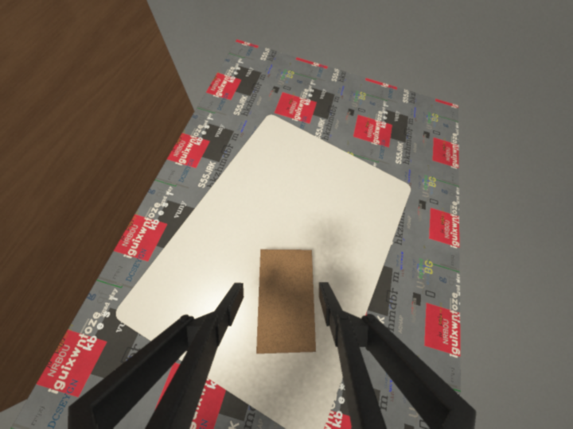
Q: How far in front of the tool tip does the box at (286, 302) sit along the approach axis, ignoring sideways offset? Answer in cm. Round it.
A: 11 cm
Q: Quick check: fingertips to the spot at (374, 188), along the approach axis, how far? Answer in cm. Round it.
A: 25 cm
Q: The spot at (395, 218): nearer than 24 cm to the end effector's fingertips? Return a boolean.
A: false
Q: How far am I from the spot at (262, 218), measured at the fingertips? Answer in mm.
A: 205 mm
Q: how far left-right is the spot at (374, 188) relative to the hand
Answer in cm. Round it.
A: right by 17 cm
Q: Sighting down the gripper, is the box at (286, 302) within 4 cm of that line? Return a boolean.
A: false
